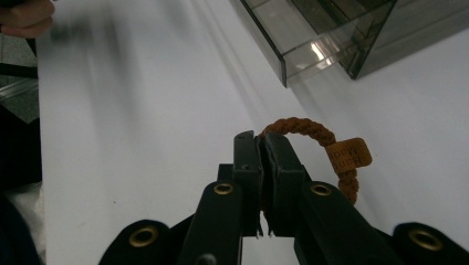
Find the distance between the tan tag and the camera. (Unit: centimeters) Tell me briefly.
Answer:
8.9cm, roughly.
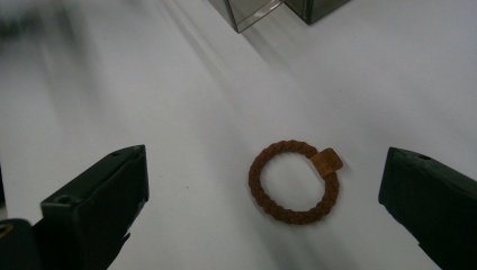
Find the distance between the tan tag and the camera. (Unit: centimeters) Tell me briefly.
Answer:
14.7cm, roughly.
